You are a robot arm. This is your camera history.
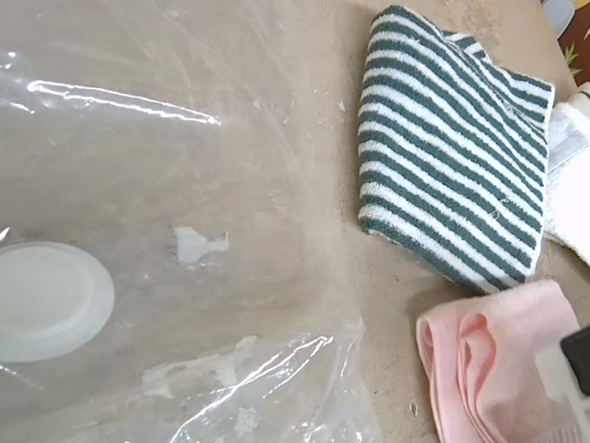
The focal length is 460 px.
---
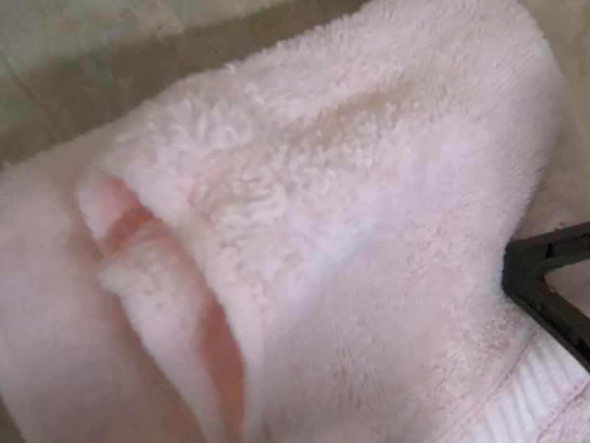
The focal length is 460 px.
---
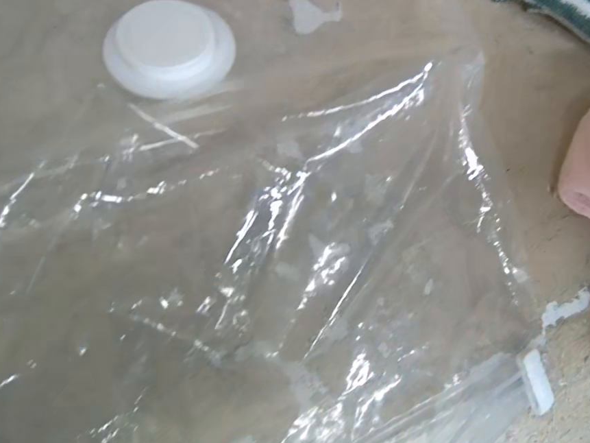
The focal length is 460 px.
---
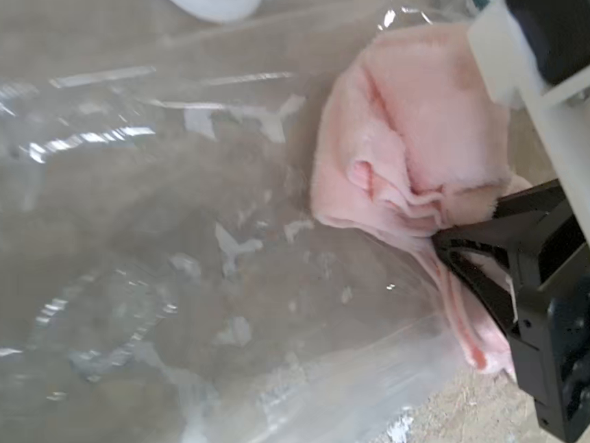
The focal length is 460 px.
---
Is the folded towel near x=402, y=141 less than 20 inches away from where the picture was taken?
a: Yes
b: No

a: Yes

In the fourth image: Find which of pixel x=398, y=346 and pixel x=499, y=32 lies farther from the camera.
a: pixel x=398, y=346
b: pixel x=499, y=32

a: pixel x=398, y=346

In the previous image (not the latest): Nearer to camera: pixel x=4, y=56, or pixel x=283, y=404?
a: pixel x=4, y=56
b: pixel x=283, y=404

b: pixel x=283, y=404

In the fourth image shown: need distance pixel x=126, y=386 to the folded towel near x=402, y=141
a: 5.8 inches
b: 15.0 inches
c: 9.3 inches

a: 5.8 inches

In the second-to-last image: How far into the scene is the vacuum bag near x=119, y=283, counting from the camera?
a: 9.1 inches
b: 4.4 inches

a: 9.1 inches

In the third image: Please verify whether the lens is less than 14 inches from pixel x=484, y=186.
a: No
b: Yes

b: Yes

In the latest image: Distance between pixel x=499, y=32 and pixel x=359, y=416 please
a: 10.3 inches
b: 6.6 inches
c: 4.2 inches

b: 6.6 inches

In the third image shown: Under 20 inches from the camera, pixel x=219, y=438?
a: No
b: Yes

b: Yes

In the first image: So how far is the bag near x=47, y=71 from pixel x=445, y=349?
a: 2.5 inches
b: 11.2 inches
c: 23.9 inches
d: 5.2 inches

b: 11.2 inches

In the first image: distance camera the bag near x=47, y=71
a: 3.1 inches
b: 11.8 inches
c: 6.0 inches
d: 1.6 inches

b: 11.8 inches

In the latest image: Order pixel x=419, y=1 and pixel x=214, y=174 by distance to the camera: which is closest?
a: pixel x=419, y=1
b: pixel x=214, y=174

b: pixel x=214, y=174

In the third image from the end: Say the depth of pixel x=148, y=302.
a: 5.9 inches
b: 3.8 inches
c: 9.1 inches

b: 3.8 inches

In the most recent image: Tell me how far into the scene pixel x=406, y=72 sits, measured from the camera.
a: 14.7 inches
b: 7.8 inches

b: 7.8 inches

